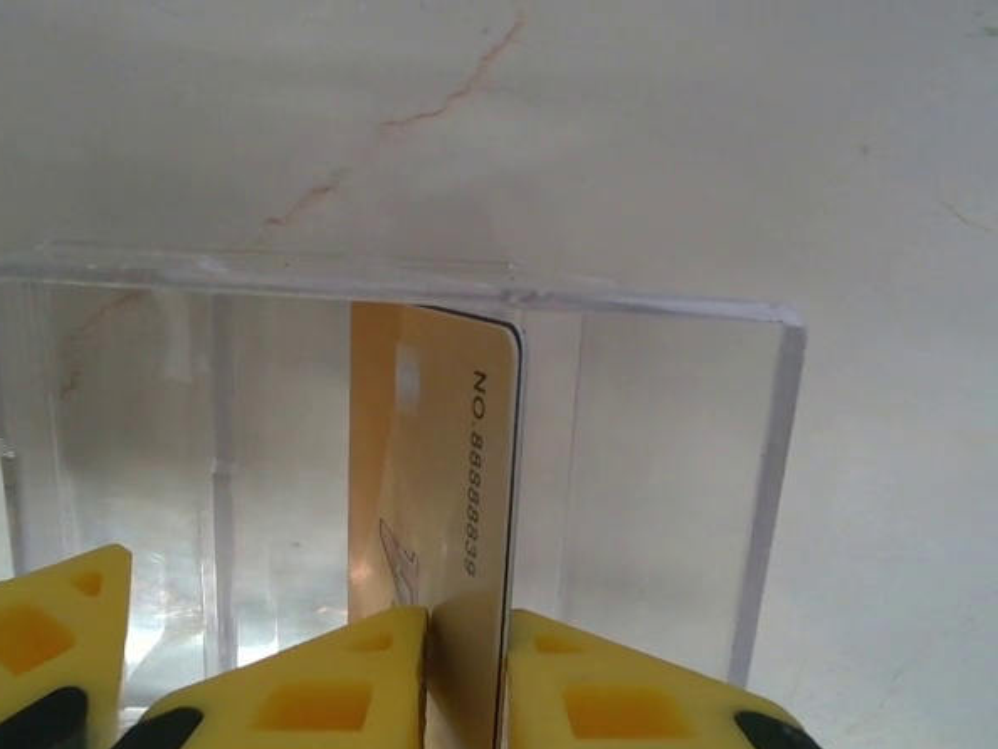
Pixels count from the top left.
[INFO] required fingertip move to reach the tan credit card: left: 4 mm, up: 36 mm, forward: 13 mm
